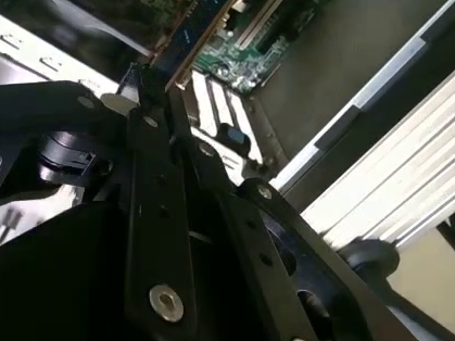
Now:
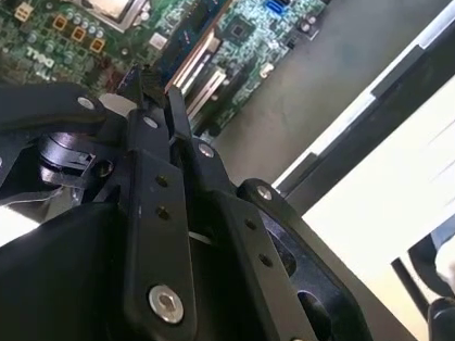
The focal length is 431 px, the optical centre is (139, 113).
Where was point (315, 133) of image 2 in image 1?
out of view
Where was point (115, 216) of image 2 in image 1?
on the gripper
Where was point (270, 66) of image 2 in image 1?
out of view
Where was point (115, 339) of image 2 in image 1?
on the gripper
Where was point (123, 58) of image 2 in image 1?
out of view
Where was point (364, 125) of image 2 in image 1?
out of view
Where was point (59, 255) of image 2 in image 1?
on the gripper
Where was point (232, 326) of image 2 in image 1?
on the gripper
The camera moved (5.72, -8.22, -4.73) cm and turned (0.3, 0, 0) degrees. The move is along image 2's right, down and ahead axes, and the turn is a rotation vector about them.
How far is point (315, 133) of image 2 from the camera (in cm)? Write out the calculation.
Same point in image 1: out of view, so can't triangulate
Depth by eye ≈ 28.8 cm
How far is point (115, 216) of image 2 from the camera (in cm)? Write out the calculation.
Same point in image 1: it moves with the camera, so can't triangulate
Depth by eye ≈ 8.5 cm
